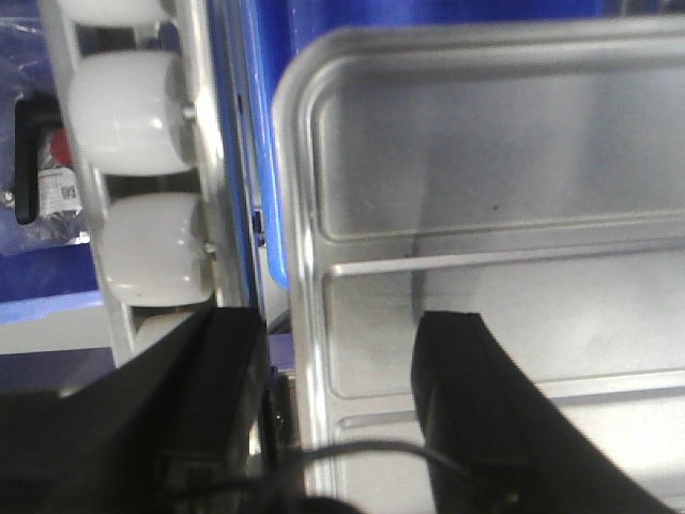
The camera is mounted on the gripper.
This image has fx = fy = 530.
> Report the depth value at the surface at column 460, row 454. No need to be exact.
76 mm
> How far is the surface at column 571, row 404 located from the surface at column 153, row 88? No need to be exact.
134 mm
> Range to the surface at column 153, row 88? No need to be exact.
127 mm
> Which object, the surface at column 137, row 19 or the surface at column 429, row 490, has more distance to the camera?
The surface at column 429, row 490
> distance camera the surface at column 439, row 86
No need to be exact.
117 mm
